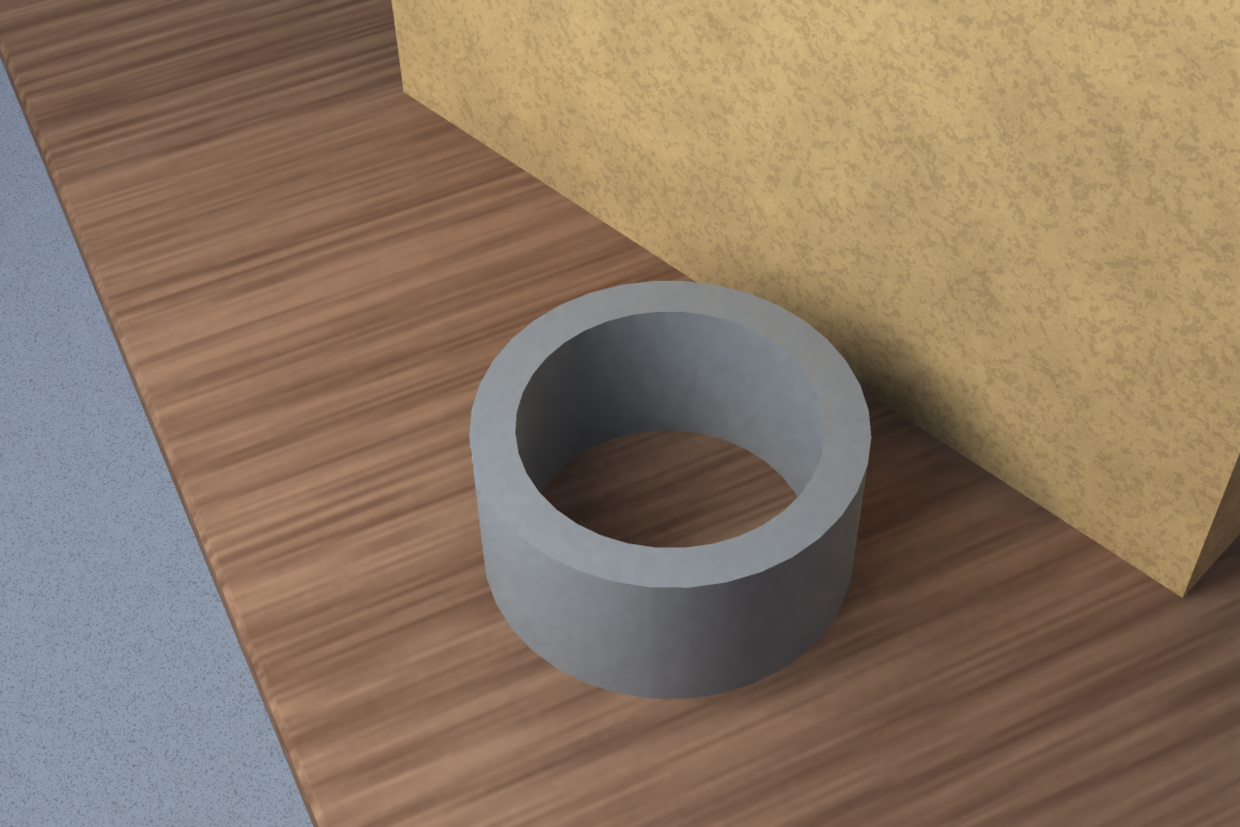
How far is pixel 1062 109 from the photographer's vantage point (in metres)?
0.396

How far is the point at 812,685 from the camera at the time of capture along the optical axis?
448 millimetres

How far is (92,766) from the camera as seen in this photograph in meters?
1.118

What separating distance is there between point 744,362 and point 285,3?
0.256 m

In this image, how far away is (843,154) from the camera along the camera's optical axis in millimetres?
458

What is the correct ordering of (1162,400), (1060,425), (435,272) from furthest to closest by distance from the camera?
(435,272), (1060,425), (1162,400)

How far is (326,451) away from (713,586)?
13.9 centimetres

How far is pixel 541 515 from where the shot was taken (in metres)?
0.423

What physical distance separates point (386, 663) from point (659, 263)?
0.522 feet

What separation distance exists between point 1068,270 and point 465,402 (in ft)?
0.575

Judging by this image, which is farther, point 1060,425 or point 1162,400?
point 1060,425

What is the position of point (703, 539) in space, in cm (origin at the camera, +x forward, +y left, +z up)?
(47.7, -2.2, -3.4)

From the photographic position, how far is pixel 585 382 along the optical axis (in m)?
0.476

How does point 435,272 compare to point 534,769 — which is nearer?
point 534,769

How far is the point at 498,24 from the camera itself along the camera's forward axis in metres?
0.536

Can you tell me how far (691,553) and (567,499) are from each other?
7.8 cm

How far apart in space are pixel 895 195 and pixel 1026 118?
2.10 inches

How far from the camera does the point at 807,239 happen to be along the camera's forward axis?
1.604ft

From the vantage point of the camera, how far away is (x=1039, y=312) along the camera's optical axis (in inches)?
17.30

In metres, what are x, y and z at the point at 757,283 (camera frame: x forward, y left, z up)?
(0.518, -0.040, 0.038)

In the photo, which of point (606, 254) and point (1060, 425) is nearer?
point (1060, 425)

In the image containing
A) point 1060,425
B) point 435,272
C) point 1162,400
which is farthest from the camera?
point 435,272

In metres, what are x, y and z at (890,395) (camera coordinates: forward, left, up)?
(0.503, -0.076, 0.005)
